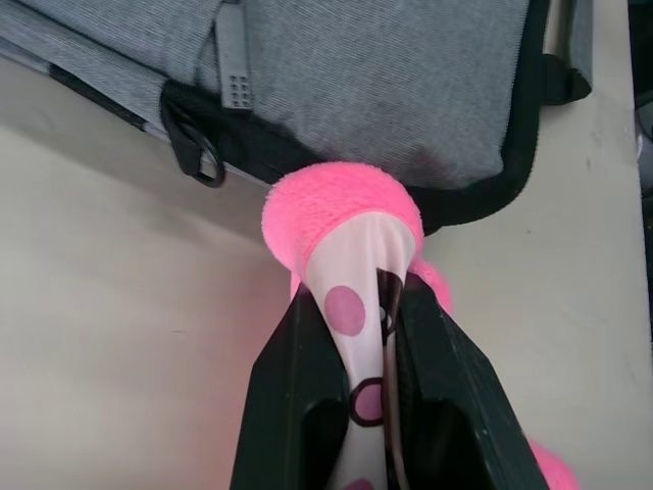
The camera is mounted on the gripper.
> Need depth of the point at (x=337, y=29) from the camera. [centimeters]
10.5 centimeters
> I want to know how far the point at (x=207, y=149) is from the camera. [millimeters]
105 millimeters
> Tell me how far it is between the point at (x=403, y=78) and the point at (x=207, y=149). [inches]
2.2 inches
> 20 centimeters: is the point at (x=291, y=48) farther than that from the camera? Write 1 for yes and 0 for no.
0
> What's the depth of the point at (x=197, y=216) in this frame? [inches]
5.1 inches
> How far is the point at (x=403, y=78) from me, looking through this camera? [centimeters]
10.7 centimeters
